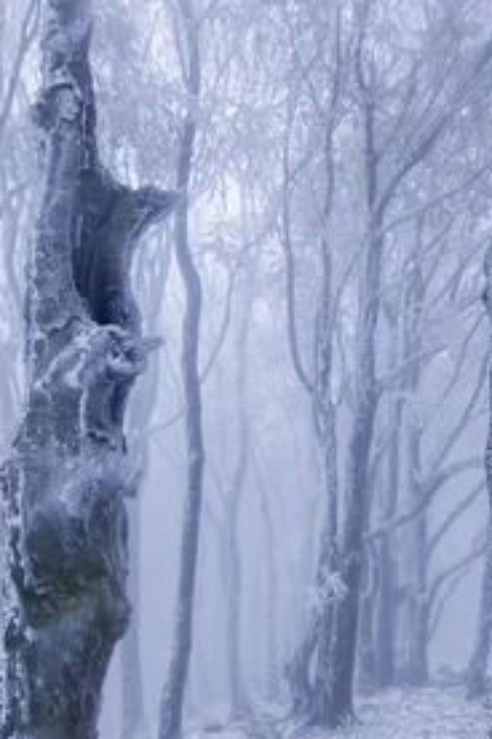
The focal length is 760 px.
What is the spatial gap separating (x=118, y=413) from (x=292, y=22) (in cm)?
1085

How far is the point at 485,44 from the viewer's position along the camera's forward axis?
12.4m

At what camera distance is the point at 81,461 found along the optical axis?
4380 millimetres

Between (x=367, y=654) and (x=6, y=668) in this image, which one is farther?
(x=367, y=654)

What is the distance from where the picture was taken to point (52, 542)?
13.7ft

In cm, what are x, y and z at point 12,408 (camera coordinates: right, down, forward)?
(-599, 106, 1923)

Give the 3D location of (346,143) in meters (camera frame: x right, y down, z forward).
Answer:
(1.89, -4.18, 15.21)

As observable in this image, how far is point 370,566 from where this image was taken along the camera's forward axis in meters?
18.1

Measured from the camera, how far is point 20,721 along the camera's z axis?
396 centimetres

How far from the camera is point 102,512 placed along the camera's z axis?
430 cm

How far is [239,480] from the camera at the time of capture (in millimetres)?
22201

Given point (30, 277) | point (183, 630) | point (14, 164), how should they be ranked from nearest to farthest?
point (30, 277) → point (183, 630) → point (14, 164)

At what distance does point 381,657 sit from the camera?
17489 millimetres

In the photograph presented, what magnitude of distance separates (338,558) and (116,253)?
8493mm

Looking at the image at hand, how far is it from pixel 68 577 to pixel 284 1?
11.7 m

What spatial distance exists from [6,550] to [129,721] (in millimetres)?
16873

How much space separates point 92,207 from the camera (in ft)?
17.3

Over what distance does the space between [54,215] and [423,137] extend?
877 centimetres

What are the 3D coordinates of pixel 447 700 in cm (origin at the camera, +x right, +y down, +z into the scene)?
(430, 704, 1532)

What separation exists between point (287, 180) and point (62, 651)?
38.8 ft

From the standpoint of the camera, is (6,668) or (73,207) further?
(73,207)

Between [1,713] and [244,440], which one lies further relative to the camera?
[244,440]

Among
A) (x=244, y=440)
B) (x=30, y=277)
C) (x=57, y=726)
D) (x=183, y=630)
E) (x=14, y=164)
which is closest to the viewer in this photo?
(x=57, y=726)
